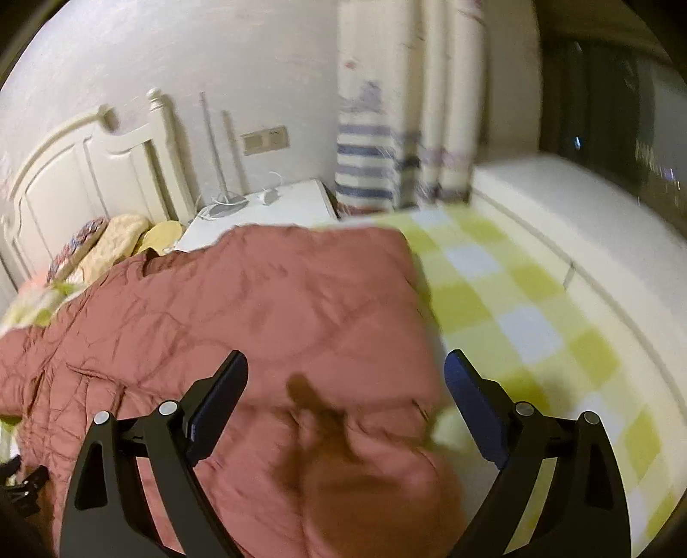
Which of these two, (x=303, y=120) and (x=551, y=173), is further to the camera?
(x=303, y=120)

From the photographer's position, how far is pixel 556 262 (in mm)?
291

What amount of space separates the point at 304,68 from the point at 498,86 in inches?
28.48

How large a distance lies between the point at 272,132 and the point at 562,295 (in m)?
1.10

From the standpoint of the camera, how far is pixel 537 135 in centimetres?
62.6

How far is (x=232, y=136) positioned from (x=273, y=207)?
403 mm

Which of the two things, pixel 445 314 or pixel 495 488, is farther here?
pixel 445 314

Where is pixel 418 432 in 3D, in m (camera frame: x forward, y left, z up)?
(0.164, -0.053, -0.105)

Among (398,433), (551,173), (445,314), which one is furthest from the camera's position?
(551,173)

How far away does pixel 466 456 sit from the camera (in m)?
0.16

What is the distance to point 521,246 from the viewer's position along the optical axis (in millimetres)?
337

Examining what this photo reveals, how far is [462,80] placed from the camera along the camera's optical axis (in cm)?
34.2

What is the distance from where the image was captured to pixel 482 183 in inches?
17.29

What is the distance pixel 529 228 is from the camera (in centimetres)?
34.8

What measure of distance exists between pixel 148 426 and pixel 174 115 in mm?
1202

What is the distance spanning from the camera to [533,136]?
0.63 meters

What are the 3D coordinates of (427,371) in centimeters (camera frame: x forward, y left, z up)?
(18.6, -6.3, -6.5)

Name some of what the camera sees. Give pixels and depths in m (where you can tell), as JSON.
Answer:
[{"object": "striped curtain", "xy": [387, 129]}, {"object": "white nightstand", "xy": [266, 210], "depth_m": 0.866}, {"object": "white ledge", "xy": [571, 206]}]
